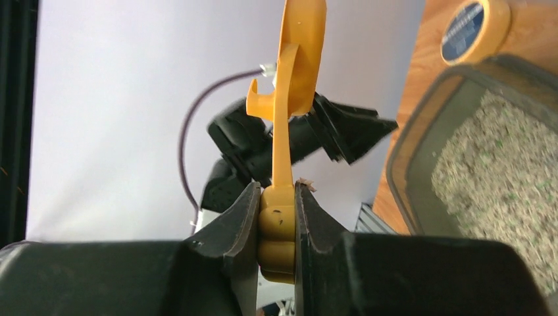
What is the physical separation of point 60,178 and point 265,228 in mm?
859

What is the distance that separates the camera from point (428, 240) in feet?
0.112

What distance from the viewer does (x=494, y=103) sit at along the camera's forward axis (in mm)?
399

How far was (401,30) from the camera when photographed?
0.741 meters

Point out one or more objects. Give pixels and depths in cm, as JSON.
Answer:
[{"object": "scoop", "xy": [297, 59], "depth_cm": 18.8}, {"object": "handle", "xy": [276, 220], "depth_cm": 11.5}]

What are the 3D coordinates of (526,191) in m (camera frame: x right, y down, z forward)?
(0.300, 0.043, 0.335)

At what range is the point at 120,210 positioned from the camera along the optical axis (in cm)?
78.2

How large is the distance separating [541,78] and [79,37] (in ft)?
2.894

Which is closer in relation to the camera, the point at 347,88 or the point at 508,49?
the point at 508,49

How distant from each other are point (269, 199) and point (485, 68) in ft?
1.139

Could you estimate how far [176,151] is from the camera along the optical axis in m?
0.759

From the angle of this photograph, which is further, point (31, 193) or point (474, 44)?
point (31, 193)

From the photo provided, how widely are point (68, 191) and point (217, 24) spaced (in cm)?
60.1

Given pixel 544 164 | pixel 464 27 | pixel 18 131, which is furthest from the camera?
pixel 18 131

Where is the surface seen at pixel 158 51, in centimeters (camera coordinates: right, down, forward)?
(-29.8, -26.6, 71.0)

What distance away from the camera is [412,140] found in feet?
1.524

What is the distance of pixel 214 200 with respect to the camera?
0.414 meters

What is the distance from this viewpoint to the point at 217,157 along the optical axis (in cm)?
76.7
